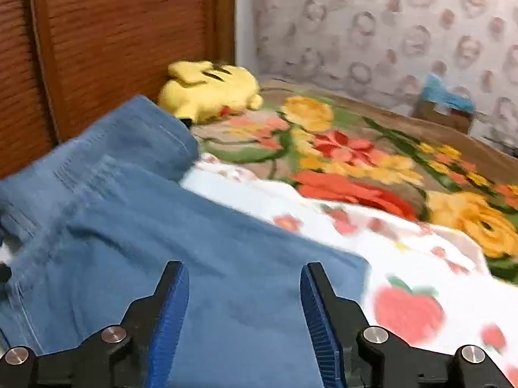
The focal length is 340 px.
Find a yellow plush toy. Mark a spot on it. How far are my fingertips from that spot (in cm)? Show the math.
Where the fingertips would meet: pixel (246, 282), depth ≈ 12.9 cm
Yellow plush toy: pixel (211, 86), depth ≈ 102.9 cm
Forward = object depth - fingertip depth = 102.9 - 12.9 = 90.0 cm
Right of the fingertips ≈ -10.2 cm
Down from the fingertips ≈ -35.9 cm
Straight-line distance = √(forward² + right² + down²) = √(90.0² + (-10.2)² + (-35.9)²) = 97.4 cm
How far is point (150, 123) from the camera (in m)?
0.432
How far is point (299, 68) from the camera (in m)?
2.095
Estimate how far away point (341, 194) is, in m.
0.858
